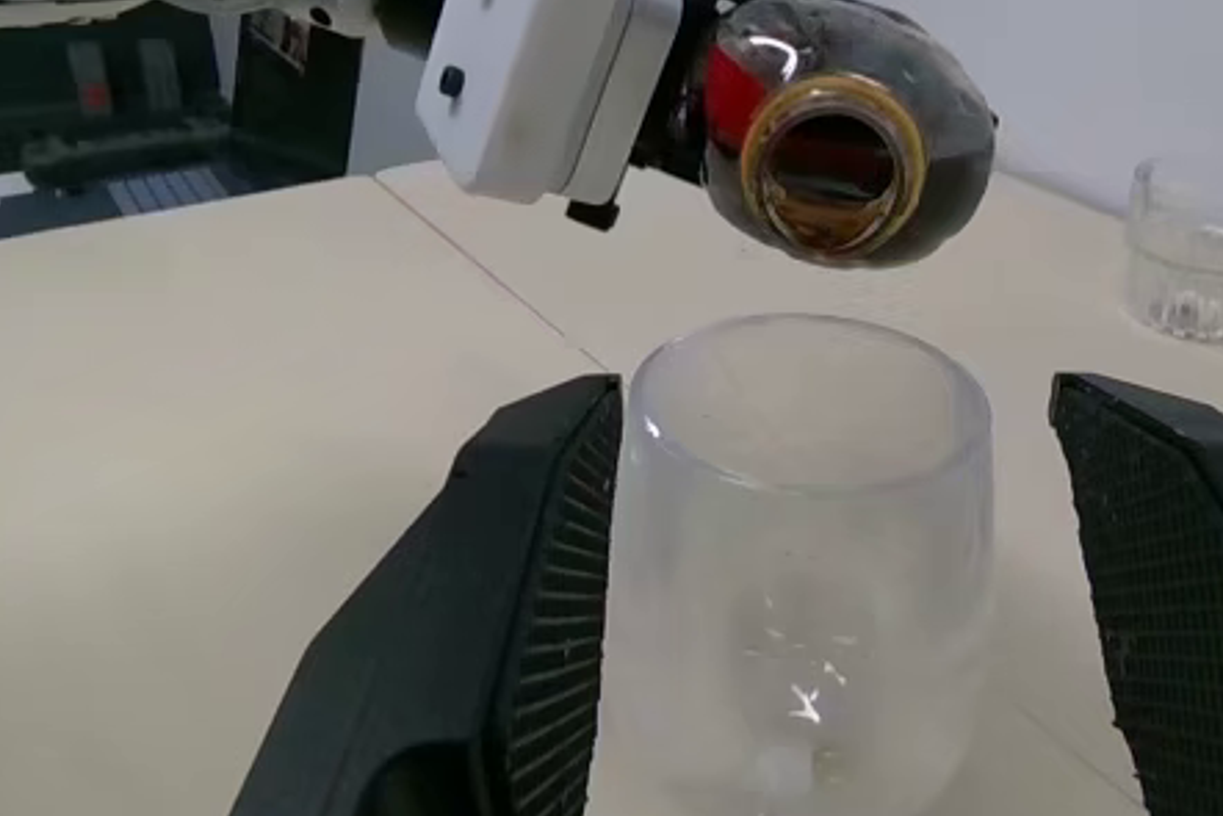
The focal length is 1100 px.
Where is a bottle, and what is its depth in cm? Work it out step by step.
Pixel: (848, 131)
Endpoints: (705, 123), (992, 142)
Apparent span = √((992 − 705)² + (142 − 123)²) = 288 px
Real span ≈ 5.2 cm
Distance = focal length × real span / apparent span = 1100 × 5.2 / 288 = 19.9 cm
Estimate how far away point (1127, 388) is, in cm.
9.2
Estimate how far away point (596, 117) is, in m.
0.198
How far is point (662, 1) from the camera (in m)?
0.195
